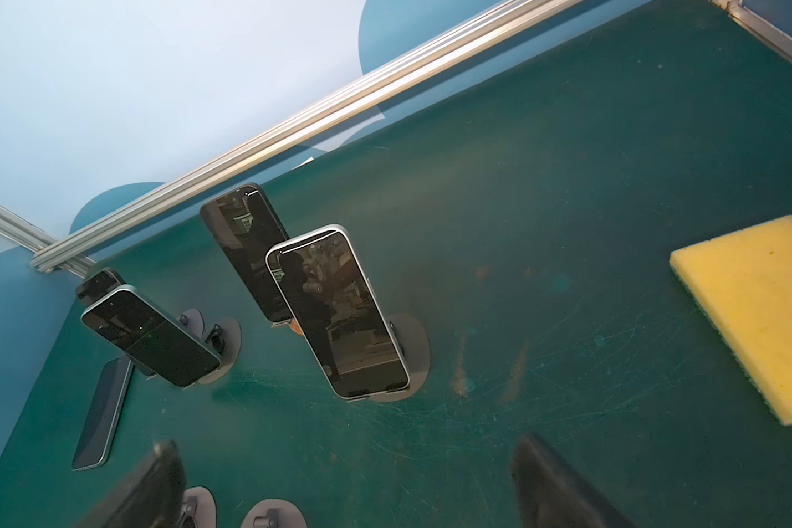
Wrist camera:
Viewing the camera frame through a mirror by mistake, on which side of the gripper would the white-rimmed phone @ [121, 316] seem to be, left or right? right
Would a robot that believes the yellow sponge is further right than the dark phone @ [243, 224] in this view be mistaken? no
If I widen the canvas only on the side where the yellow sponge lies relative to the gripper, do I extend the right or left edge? right
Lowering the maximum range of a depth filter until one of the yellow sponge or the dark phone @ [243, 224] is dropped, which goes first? the dark phone
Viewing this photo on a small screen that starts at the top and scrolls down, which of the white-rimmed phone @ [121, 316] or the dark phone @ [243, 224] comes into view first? the dark phone
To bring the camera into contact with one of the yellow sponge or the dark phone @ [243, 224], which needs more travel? the dark phone
